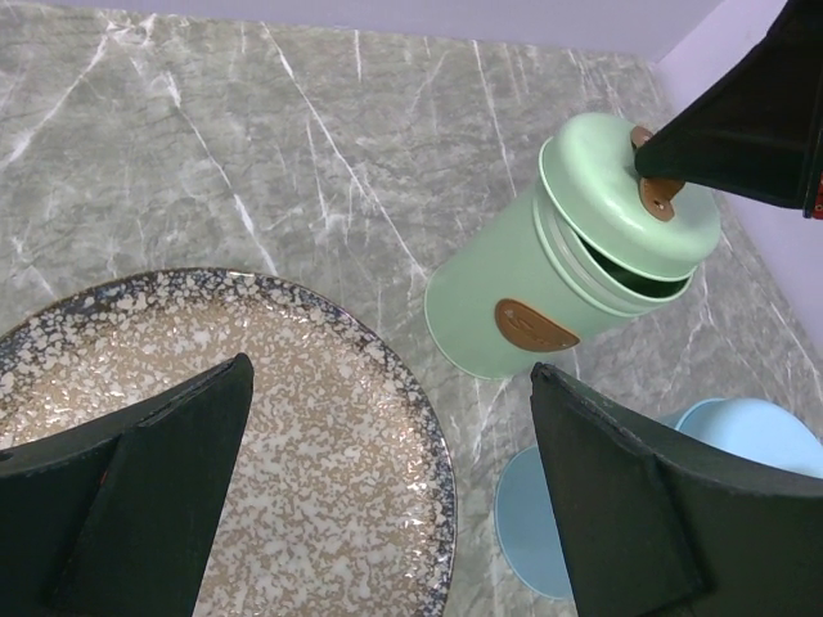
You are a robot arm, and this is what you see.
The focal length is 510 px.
Moving forward 10 cm along where it's aimed, does the hand stay short of the speckled plate located at (259, 426)?
A: Yes B: No
Answer: B
how far do I still have to push forward to be even with the green lunch box can located at (495, 302)
A: 7 cm B: 4 cm C: 12 cm D: 2 cm
Answer: C
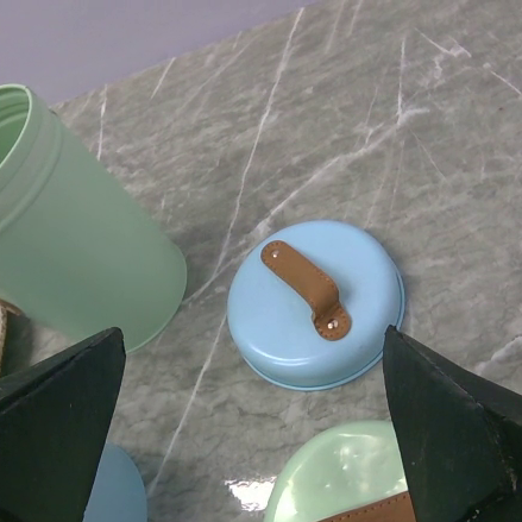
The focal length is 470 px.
Moving forward 22 cm along where it's aimed, does the hand stay short of the green tin located at (21, 227)?
A: Yes B: No
Answer: B
how far do I still have to push forward to be even with the blue lid located at (318, 303)
A: 7 cm B: 13 cm
Answer: A
